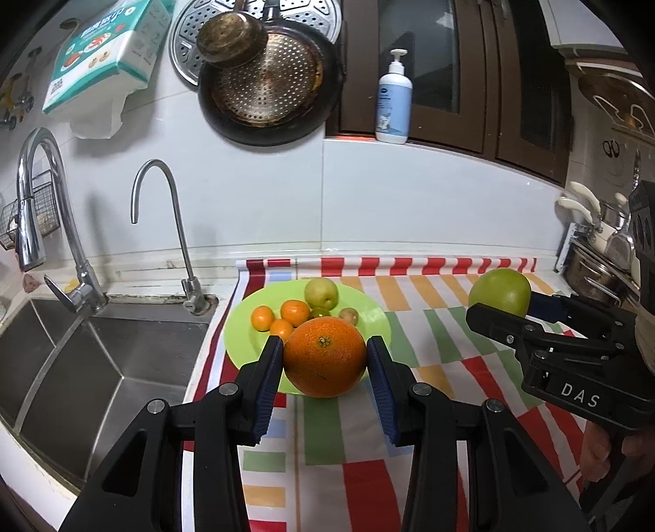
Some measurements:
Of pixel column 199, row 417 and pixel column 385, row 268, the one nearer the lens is pixel column 199, row 417.
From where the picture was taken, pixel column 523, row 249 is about 505 millimetres away.
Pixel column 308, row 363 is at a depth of 103 millimetres.
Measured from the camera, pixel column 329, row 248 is 468 millimetres away.
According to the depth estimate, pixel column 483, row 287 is 143 millimetres from the camera.
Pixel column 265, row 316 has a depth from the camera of 323 millimetres.
